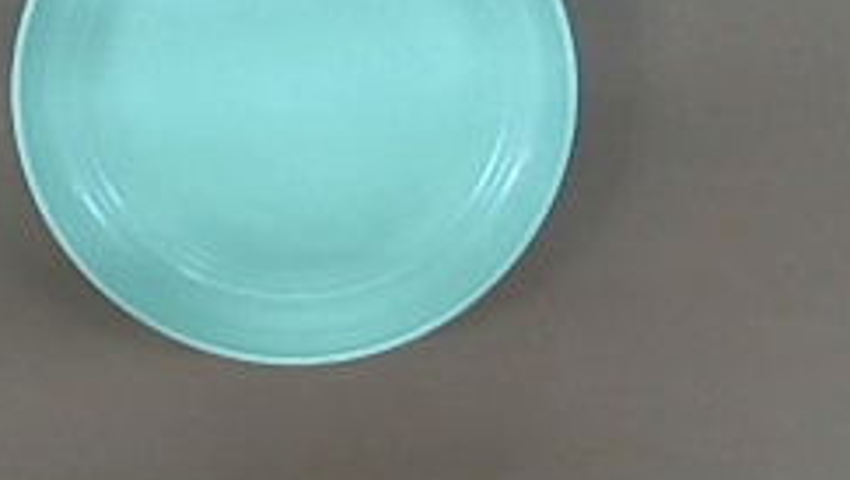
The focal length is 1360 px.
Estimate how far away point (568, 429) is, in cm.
54.4
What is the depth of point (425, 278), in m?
0.512
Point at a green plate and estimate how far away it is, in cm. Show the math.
Pixel: (292, 96)
Endpoints: (12, 91), (575, 91)
Span in the image = 575 - 12 = 563 px
Real span ≈ 19.8 cm
Distance from the camera = focal length × real span / span in the image = 1360 × 19.8 / 563 = 47.8 cm
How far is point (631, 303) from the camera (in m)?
0.529
